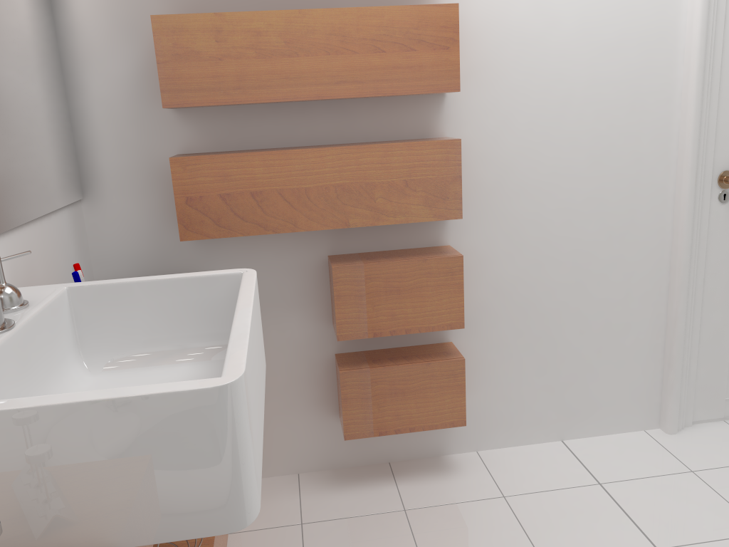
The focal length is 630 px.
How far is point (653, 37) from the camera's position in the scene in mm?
2076

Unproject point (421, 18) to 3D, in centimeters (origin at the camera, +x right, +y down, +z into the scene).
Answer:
(16, -73, 181)

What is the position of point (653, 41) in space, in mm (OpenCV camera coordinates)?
(953, -763, 2080)

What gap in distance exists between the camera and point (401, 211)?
1.93 metres

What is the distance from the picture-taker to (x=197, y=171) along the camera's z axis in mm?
1824

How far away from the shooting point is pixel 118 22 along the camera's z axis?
1.85 meters

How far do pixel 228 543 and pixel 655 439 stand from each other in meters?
1.59

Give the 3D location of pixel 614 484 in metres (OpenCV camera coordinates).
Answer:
(0.83, 0.71, 2.11)

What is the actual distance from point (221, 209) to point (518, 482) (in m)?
1.34

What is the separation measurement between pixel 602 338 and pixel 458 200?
0.83m

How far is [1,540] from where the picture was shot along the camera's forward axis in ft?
2.69

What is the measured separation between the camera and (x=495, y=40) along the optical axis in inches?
79.1

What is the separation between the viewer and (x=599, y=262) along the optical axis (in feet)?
7.36

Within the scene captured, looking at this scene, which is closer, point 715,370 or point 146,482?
point 146,482

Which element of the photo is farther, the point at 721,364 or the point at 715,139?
the point at 721,364

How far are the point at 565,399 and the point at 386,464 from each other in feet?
2.33

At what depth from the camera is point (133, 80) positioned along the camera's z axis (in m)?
1.89

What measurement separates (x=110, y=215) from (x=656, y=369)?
2014 mm

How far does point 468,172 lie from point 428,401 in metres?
0.77

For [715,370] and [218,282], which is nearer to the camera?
[218,282]

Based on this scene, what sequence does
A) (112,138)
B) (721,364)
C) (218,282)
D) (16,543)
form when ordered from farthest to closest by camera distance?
1. (721,364)
2. (112,138)
3. (218,282)
4. (16,543)

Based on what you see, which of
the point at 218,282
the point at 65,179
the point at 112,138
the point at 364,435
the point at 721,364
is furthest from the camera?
the point at 721,364

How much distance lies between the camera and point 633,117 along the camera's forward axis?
2132 millimetres
